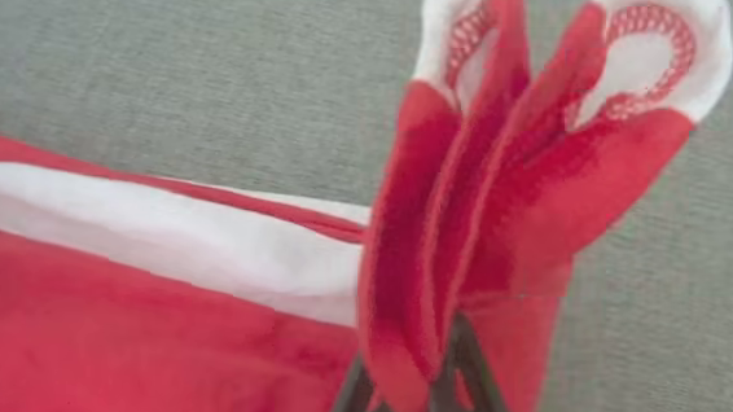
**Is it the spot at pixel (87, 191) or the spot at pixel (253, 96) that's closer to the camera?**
The spot at pixel (87, 191) is nearer the lens.

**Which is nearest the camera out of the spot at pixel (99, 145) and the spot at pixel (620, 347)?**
The spot at pixel (620, 347) is in front.

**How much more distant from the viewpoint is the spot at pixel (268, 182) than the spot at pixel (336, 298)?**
Roughly 3 centimeters.

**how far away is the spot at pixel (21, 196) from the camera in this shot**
Depth: 17 centimeters.

